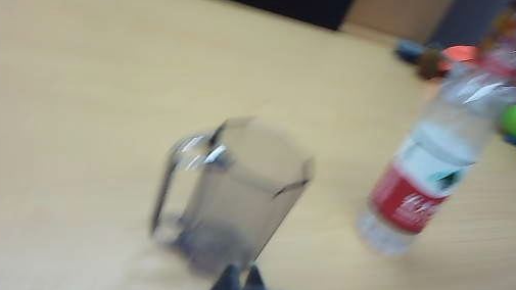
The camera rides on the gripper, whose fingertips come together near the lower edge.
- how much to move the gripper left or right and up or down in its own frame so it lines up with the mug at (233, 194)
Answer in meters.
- 0.031 m left, then 0.138 m down
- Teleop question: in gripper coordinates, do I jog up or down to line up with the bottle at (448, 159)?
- down
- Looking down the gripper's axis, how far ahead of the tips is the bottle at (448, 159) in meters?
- 0.283 m
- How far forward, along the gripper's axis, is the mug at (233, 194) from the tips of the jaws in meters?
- 0.187 m
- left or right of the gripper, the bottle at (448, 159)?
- right
